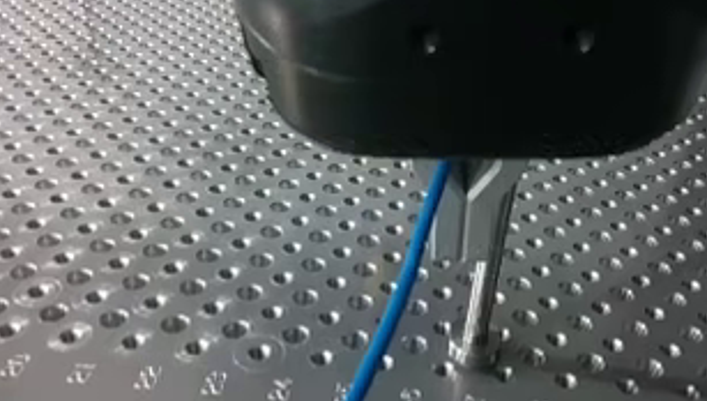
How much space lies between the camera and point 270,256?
27.5cm

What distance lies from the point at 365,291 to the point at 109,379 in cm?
9.0

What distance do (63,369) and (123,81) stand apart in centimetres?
23.2

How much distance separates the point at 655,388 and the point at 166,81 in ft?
1.027

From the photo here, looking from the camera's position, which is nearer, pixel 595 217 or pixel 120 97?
pixel 595 217

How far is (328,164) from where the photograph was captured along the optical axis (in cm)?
34.1

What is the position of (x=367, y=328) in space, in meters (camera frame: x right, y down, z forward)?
(0.005, 0.044, 0.241)

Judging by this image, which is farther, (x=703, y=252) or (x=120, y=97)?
(x=120, y=97)

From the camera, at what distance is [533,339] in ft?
0.782

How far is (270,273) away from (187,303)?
0.032 meters

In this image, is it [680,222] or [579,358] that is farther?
[680,222]

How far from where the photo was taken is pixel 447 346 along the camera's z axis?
0.234 m

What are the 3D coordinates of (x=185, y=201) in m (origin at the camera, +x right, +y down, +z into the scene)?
(-0.072, 0.001, 0.309)

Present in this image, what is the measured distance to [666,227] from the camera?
1.005ft

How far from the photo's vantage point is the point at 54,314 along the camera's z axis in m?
0.244

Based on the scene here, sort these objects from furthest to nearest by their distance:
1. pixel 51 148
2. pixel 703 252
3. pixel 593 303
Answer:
pixel 51 148, pixel 703 252, pixel 593 303

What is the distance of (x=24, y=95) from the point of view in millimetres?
389

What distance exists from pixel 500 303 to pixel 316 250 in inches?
2.96

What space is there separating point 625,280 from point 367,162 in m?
0.135

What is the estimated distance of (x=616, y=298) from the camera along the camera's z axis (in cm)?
26.1

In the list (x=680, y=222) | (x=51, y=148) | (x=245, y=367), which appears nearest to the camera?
(x=245, y=367)

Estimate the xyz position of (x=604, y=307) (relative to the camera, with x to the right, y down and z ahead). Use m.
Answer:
(0.095, 0.040, 0.258)

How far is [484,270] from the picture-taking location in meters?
0.211
